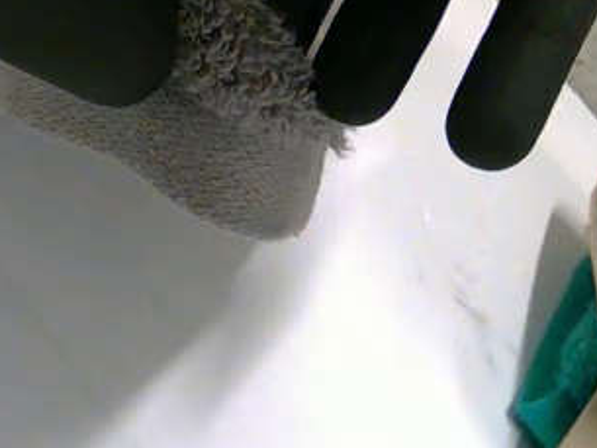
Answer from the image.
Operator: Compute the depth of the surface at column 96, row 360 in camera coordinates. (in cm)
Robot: Roughly 17.2 cm.
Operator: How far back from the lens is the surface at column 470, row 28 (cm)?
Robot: Roughly 51.3 cm.
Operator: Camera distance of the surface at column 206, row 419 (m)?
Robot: Roughly 0.185 m.
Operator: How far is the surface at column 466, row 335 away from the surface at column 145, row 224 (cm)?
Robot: Roughly 13.7 cm.
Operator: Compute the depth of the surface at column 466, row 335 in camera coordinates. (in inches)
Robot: Roughly 11.3 in.
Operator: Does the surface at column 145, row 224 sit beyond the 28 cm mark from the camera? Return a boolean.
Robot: False
